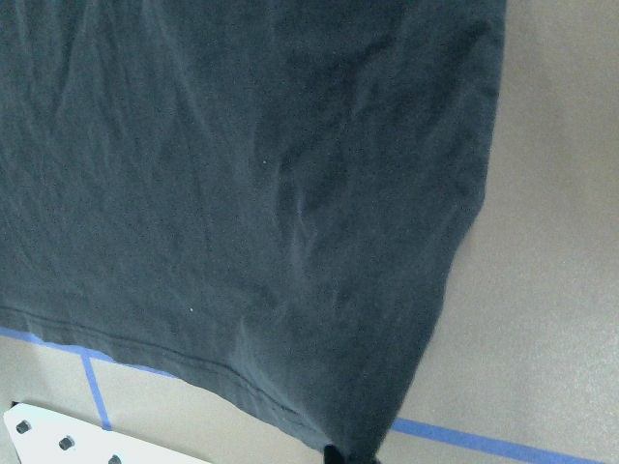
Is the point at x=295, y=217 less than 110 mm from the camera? no
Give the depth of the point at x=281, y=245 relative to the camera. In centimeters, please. 23.7
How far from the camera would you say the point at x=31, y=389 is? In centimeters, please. 42.1
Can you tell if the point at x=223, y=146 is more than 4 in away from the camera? yes
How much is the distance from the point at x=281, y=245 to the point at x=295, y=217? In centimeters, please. 1.9
